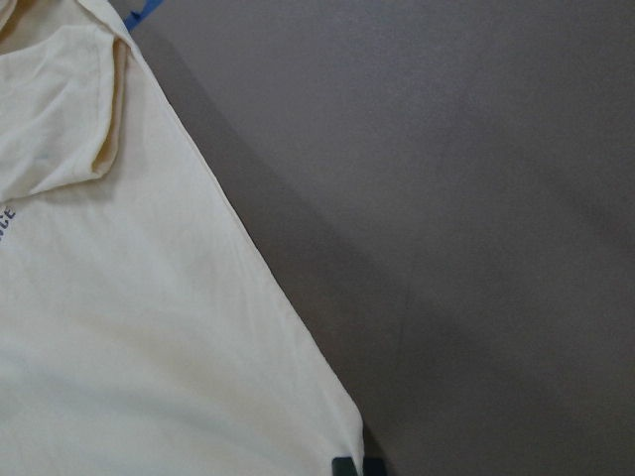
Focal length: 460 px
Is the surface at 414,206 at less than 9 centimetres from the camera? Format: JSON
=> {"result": false}
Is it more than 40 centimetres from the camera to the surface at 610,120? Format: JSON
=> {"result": false}
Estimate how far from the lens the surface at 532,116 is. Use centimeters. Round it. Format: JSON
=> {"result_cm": 19}
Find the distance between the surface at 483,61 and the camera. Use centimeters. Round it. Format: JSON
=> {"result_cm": 20}
